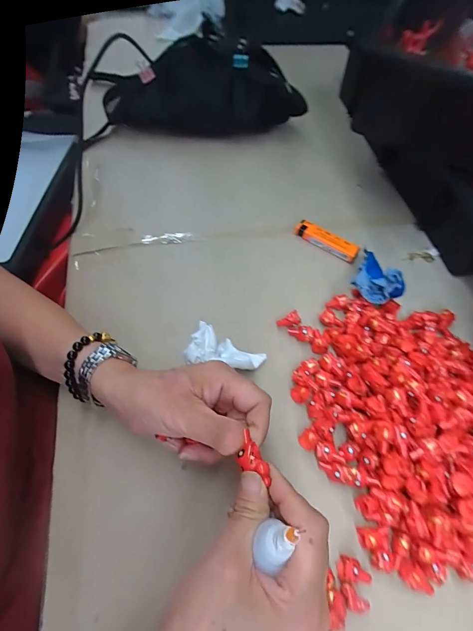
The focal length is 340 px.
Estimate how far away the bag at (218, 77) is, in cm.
50.6
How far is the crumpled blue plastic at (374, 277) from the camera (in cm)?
38.3
